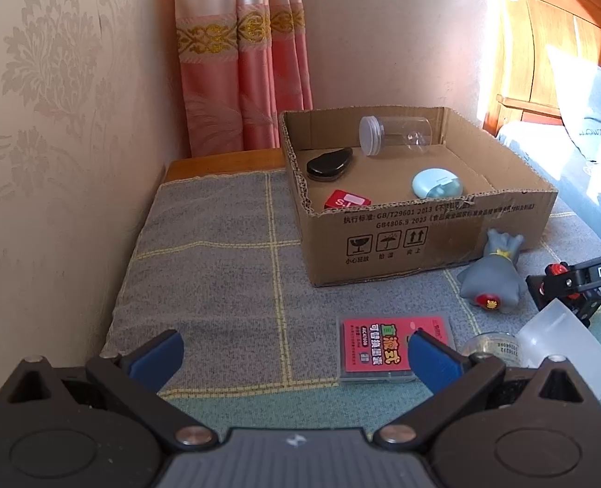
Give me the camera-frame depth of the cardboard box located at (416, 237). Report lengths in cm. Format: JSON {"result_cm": 27.1}
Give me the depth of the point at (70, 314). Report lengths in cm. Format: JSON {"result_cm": 22.6}
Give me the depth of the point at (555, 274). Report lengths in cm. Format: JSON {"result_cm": 23.9}
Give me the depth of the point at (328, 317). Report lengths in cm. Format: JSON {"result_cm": 26.5}
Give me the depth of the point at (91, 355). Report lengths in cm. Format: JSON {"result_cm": 24.6}
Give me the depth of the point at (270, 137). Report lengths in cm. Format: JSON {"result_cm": 59.2}
